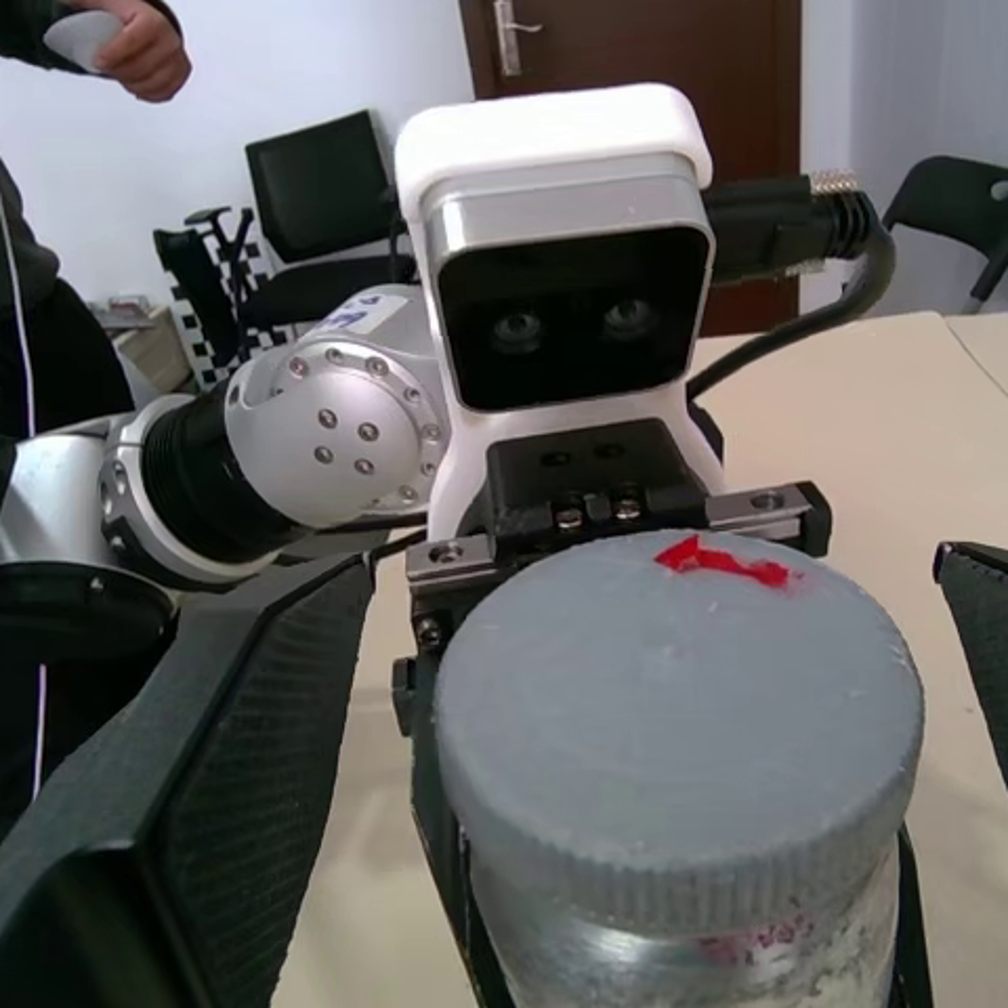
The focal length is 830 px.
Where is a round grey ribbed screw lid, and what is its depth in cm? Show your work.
Position in the image: (679, 750)
Endpoints: (437, 732), (920, 732)
Apparent span = 920 - 437 = 483 px
True span ≈ 4.3 cm
Depth = focal length * true span / apparent span = 830 * 4.3 / 483 = 7.4 cm
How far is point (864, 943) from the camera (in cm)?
7.9
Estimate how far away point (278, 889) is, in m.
0.07
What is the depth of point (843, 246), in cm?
14.5
